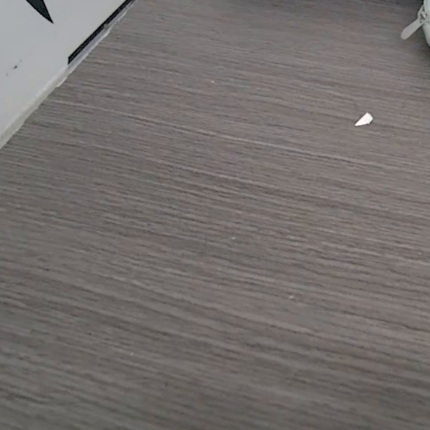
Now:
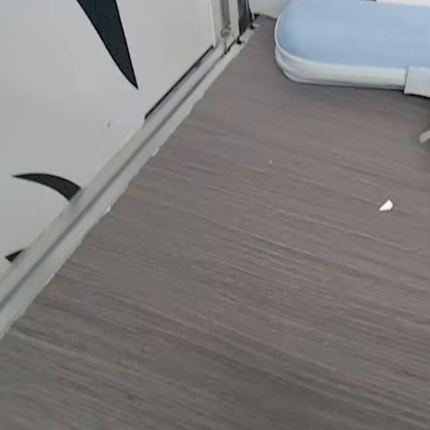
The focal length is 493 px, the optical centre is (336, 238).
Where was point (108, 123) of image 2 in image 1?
[14, 64]
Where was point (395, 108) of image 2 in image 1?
[368, 8]
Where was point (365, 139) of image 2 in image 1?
[333, 47]
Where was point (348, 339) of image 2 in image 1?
[321, 288]
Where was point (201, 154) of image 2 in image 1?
[125, 81]
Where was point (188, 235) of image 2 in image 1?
[104, 178]
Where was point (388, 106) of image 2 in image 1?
[360, 7]
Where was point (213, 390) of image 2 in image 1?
[132, 375]
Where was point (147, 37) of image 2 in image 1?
out of view
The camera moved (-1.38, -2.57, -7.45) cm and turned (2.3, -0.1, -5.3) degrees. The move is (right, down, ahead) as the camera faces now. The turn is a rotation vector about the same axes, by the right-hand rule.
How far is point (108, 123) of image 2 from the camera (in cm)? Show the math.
Same point in image 1: (14, 64)
Lens distortion: small, but non-square pixels can throw off triangulation
Depth by eye ≈ 39.5 cm
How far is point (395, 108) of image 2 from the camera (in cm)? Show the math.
Same point in image 1: (368, 8)
Lens distortion: small, but non-square pixels can throw off triangulation
Depth by eye ≈ 41.2 cm
